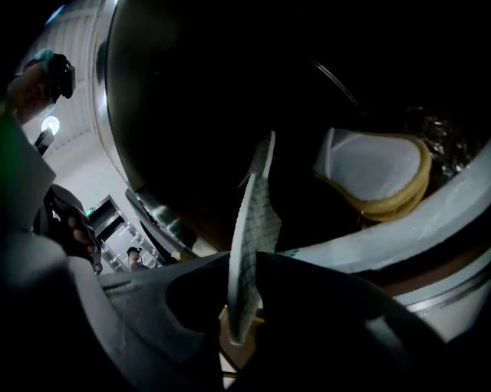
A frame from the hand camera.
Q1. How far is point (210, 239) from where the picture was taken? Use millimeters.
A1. 200

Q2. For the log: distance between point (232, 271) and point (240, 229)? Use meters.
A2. 0.03

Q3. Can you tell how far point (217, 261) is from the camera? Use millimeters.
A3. 81

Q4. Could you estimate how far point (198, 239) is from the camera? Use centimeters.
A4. 19

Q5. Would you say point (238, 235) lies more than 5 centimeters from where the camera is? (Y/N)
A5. Y

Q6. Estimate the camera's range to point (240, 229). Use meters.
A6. 0.09

